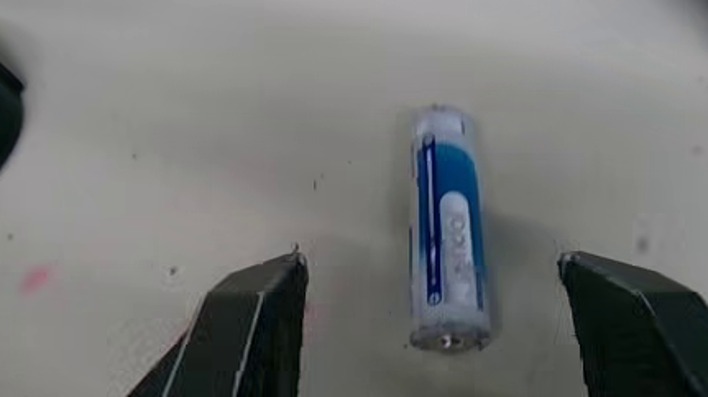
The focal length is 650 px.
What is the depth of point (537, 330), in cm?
11.2
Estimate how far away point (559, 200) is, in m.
0.127
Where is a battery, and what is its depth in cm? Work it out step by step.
Location: (447, 268)
Opposite edges: (410, 229), (482, 228)
Apparent size = √((482 - 410)² + (229 - 228)²) = 72 px
True size ≈ 1.3 cm
Depth = focal length × true size / apparent size = 650 × 1.3 / 72 = 11.7 cm
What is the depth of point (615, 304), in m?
0.087
